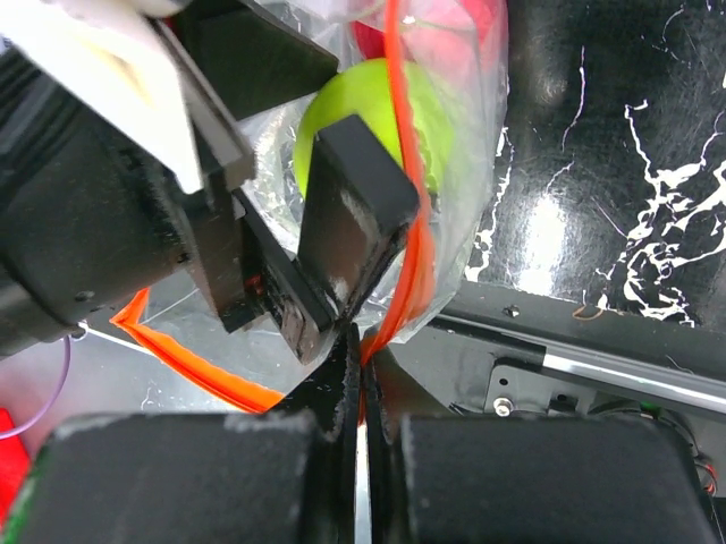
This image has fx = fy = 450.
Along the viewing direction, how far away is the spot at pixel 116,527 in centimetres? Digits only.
2.8
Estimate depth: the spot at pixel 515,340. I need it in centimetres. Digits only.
32.0
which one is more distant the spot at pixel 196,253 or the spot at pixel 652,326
spot at pixel 652,326
